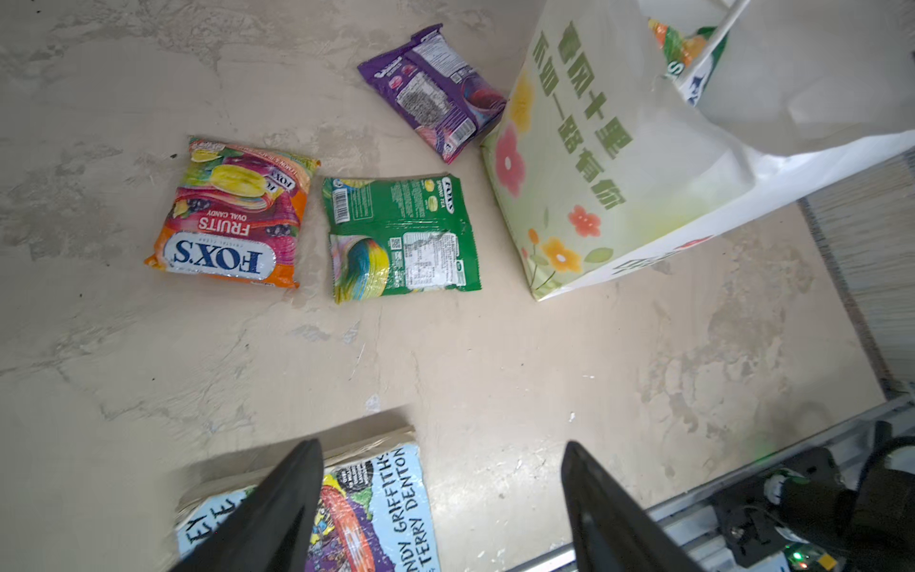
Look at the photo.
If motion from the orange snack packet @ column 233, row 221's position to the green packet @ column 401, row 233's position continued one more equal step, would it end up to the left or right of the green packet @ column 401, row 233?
right
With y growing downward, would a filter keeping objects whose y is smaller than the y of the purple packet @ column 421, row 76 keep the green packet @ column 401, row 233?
no
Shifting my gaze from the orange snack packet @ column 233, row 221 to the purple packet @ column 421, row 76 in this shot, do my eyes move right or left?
right
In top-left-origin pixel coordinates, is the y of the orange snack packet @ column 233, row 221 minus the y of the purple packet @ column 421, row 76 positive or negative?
positive
